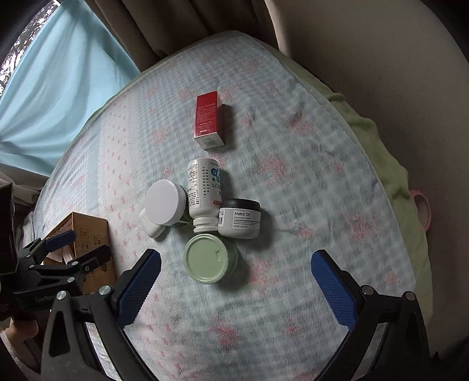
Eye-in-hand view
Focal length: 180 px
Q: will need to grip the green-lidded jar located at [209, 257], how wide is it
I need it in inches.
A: 3.0 inches
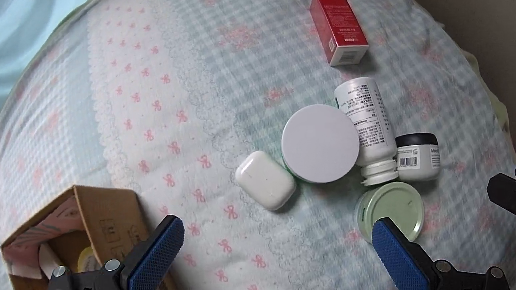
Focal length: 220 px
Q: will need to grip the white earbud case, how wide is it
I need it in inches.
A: 2.3 inches
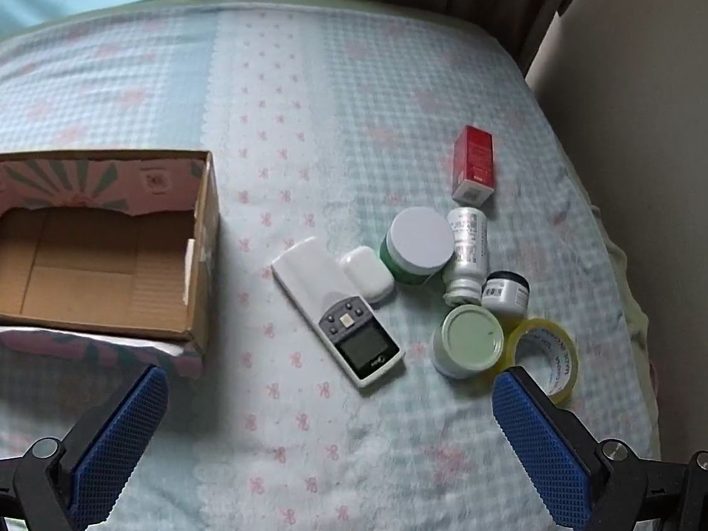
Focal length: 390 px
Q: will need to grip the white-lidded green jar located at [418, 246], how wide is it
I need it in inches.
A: 3.2 inches
